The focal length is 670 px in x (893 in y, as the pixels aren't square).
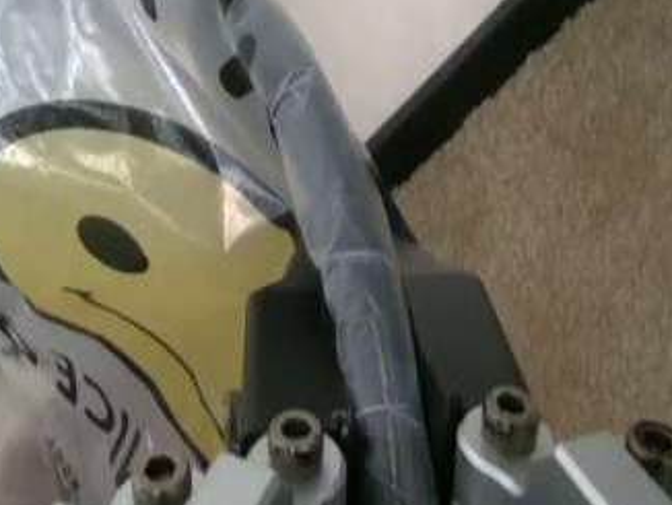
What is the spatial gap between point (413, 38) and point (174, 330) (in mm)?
373

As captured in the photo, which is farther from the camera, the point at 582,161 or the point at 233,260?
the point at 582,161

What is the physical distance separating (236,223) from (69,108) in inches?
1.64

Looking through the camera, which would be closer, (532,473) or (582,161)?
(532,473)

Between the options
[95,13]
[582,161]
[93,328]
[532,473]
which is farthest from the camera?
[582,161]

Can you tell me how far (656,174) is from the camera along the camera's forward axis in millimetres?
458

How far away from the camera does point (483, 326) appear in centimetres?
11.1

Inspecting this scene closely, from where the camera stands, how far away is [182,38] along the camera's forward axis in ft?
0.444

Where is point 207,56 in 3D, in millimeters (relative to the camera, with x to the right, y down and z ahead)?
(-27, -30, 135)

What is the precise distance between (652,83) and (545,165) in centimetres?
7.9

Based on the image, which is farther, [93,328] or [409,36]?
[409,36]

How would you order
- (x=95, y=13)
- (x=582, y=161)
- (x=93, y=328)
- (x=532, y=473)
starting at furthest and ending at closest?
(x=582, y=161)
(x=93, y=328)
(x=95, y=13)
(x=532, y=473)

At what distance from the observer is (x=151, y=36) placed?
0.451 ft

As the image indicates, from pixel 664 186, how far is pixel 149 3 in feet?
1.324

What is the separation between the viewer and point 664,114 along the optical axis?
46.6 centimetres

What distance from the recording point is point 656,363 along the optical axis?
42.3cm

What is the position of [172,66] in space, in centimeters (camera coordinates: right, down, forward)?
(-3.5, -2.9, 13.8)

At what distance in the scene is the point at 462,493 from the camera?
0.310 feet

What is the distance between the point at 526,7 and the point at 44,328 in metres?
0.425

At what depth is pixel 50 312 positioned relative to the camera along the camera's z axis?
0.558 ft

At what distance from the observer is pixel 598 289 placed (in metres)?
0.456

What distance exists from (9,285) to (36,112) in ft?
0.136

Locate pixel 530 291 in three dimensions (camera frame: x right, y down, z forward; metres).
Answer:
(0.134, 0.021, 0.483)
